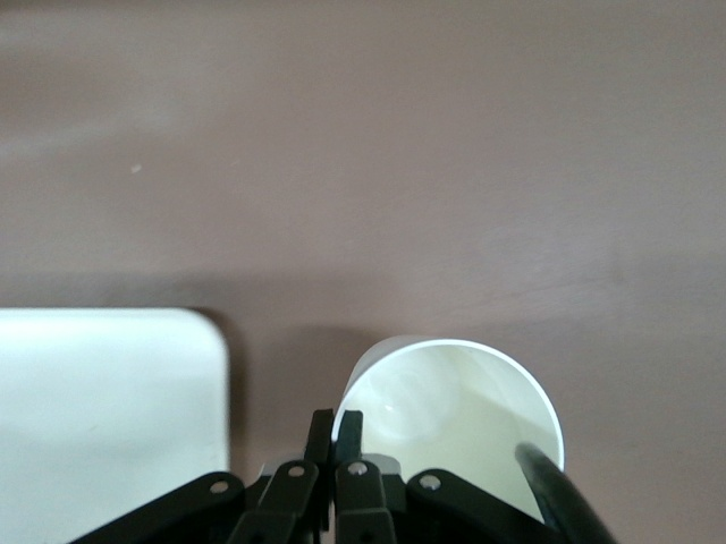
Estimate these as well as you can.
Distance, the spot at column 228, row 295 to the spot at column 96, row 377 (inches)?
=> 3.9 in
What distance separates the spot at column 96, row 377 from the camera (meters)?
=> 0.274 m
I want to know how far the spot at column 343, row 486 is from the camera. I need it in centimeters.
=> 11.0 cm
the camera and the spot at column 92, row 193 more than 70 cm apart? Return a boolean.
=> False
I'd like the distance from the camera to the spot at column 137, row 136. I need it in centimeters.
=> 28.2 cm
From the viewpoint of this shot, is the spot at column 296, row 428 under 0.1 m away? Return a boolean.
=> False
